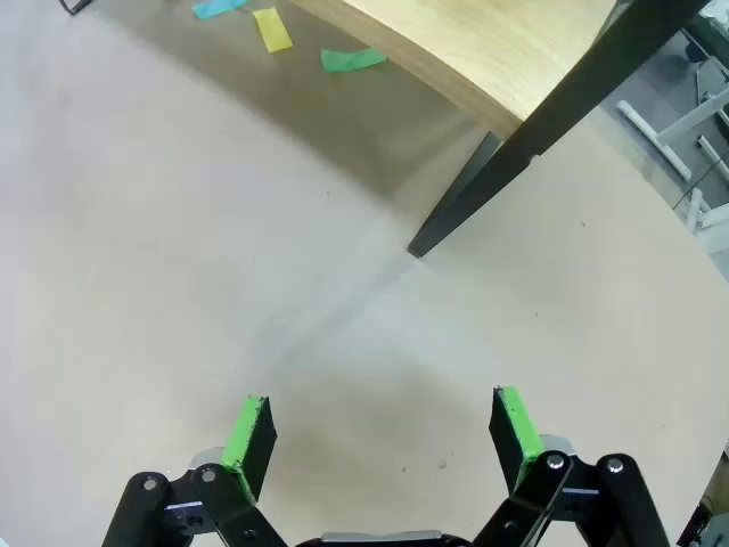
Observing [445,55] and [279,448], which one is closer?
[445,55]

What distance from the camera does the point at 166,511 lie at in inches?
3.22

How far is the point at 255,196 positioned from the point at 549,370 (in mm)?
238

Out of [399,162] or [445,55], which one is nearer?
[445,55]

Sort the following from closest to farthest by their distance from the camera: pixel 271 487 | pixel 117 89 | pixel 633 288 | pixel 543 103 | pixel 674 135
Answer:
1. pixel 543 103
2. pixel 271 487
3. pixel 117 89
4. pixel 633 288
5. pixel 674 135

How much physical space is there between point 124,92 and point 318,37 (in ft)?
0.532

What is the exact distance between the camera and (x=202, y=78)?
0.270m

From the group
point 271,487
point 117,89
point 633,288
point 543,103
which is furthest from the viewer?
point 633,288

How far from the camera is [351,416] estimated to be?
249 millimetres

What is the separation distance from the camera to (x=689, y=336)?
0.294 metres

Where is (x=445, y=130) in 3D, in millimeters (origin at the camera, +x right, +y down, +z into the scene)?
(60, -115, 288)

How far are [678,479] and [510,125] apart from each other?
377mm

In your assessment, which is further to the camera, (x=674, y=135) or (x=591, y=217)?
(x=674, y=135)

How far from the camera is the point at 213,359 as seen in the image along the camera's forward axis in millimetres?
244

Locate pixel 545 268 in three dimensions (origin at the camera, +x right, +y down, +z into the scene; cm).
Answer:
(13.2, -1.2, 28.1)

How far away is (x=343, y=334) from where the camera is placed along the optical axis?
25.6 cm

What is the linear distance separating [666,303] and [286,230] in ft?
1.063

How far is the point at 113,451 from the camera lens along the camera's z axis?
0.225 meters

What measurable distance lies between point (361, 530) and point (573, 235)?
10.41 inches

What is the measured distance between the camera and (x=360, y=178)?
0.273 m

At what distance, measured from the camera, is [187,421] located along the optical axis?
236 mm

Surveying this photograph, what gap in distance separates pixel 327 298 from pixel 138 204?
14.8cm

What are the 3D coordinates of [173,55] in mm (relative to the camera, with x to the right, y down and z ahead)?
(-155, -185, 271)
